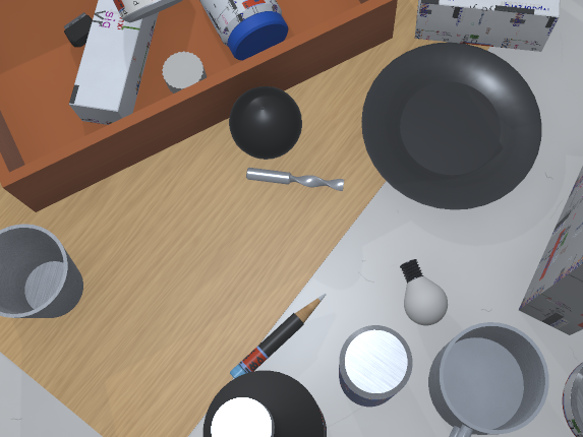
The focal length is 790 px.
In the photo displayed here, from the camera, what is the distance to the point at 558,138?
29.22 inches

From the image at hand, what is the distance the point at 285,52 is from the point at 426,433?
0.35 metres

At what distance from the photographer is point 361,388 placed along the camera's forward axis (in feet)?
1.84

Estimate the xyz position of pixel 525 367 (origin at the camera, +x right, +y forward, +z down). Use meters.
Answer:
(0.199, 0.664, 0.127)

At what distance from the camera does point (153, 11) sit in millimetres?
721

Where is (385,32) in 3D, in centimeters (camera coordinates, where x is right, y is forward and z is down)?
(9.1, 75.9, -18.1)

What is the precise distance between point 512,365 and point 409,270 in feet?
0.40

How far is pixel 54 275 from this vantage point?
72.9cm

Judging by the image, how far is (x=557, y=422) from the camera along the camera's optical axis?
673 mm

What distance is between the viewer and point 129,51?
2.434 feet

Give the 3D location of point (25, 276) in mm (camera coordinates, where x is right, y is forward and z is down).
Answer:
(-237, 727, 52)

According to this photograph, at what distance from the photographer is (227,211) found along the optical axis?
74.0cm

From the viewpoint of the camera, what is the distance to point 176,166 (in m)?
0.76

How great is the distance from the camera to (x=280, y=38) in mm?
755
